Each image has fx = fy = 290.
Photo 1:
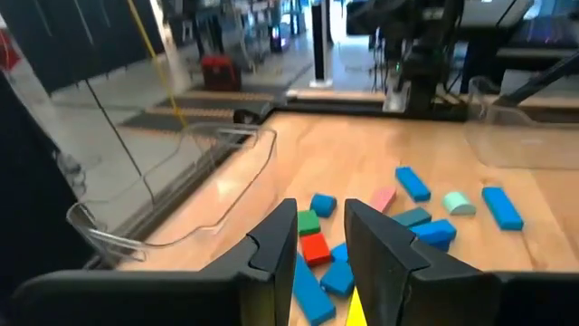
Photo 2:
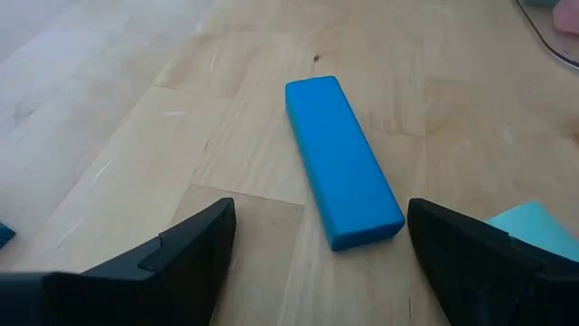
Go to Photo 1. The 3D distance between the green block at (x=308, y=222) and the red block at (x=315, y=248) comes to 4.6 cm.
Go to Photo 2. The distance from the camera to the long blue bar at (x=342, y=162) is 10.8 cm.
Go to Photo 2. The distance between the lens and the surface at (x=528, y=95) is 14.8 cm.
